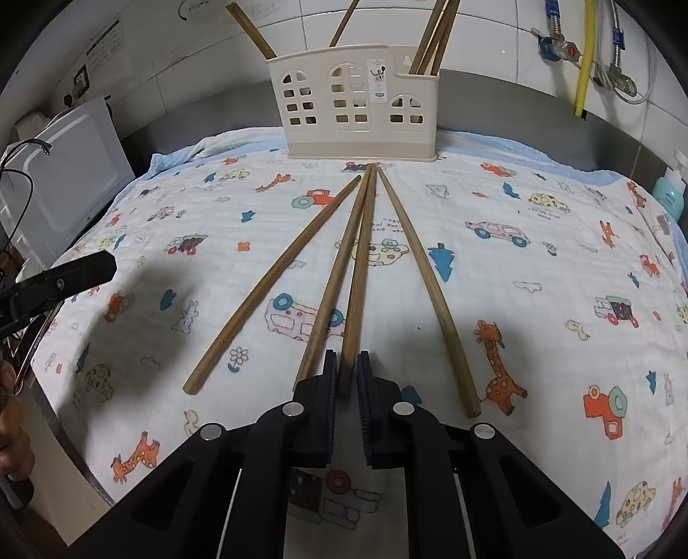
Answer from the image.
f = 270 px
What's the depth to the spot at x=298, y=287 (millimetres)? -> Approximately 167 mm
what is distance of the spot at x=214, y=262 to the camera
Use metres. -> Approximately 0.194 m
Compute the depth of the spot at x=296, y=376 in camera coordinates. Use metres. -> Approximately 0.128 m
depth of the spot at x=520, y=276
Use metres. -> Approximately 0.153 m
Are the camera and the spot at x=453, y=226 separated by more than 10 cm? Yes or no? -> Yes
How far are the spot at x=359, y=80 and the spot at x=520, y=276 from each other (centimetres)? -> Approximately 24.4 cm
